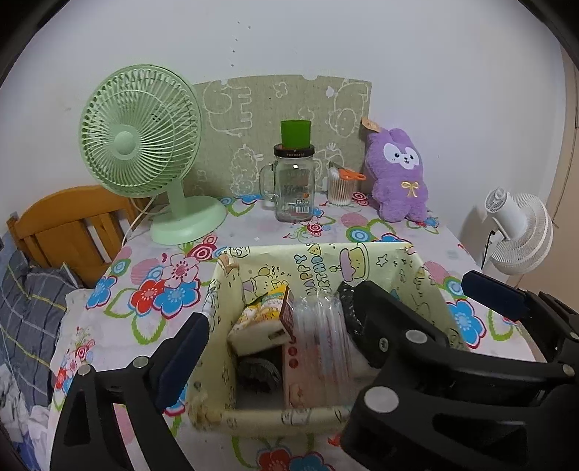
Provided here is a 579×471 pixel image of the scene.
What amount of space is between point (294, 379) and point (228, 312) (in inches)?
3.22

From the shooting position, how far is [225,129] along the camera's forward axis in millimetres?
453

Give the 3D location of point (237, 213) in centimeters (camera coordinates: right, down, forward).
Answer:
(-11.0, -4.7, 46.9)

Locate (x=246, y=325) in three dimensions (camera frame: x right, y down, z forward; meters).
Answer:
(-0.035, 0.073, 0.172)

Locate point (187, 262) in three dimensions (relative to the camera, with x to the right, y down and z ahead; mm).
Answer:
(-166, 42, 343)

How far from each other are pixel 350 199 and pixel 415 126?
27.0 centimetres

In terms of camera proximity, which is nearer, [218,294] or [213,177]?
[218,294]

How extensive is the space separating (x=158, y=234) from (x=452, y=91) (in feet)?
2.584

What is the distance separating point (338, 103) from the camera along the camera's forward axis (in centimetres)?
43.5

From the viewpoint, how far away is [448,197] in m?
0.578

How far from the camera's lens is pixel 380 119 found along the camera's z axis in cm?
45.5

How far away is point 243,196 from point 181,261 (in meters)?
0.239

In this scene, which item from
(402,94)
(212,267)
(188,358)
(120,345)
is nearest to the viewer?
(188,358)

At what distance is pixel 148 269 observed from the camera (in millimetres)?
329

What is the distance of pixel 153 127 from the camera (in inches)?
9.21

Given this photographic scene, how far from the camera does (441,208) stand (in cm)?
60.1

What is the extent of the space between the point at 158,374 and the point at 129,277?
0.339 m

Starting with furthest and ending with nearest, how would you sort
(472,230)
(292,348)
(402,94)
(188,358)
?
(472,230), (402,94), (292,348), (188,358)

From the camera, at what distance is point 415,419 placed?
30mm

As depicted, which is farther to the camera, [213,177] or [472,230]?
[472,230]

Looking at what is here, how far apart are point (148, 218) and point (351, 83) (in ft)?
1.835

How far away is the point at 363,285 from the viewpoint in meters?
0.094

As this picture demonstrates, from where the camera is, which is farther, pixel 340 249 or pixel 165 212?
pixel 165 212
